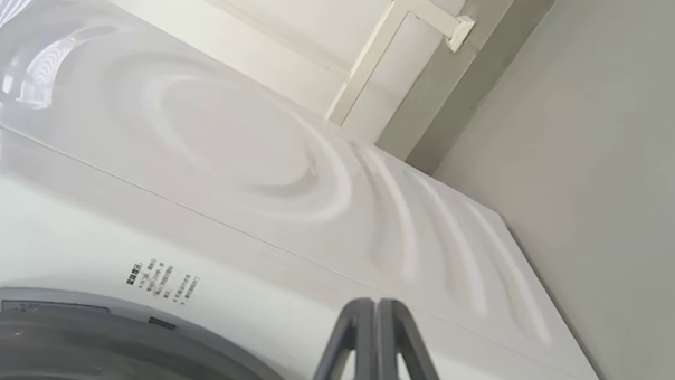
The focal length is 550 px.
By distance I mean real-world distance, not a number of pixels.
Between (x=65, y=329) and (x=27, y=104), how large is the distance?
0.496ft

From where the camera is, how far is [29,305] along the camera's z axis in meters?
0.35

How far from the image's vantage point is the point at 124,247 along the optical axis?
34.8 centimetres

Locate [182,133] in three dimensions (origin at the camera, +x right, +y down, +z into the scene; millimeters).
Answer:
(-121, -45, 444)

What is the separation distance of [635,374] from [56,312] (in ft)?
1.57

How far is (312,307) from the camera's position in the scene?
1.237ft

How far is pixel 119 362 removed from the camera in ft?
1.20

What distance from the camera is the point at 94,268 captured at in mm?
350

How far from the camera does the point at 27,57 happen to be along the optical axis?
1.380 feet

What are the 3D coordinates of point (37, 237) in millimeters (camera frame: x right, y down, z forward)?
(-181, 29, 339)

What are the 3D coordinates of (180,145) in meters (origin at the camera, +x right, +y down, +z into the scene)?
(-0.119, -0.034, 0.430)

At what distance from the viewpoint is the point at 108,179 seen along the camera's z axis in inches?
14.23

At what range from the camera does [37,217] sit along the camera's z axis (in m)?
0.33

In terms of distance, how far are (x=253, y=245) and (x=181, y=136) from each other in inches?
4.56

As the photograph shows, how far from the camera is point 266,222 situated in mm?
410

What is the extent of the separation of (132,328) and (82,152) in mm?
119

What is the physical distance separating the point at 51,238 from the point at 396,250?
10.41 inches
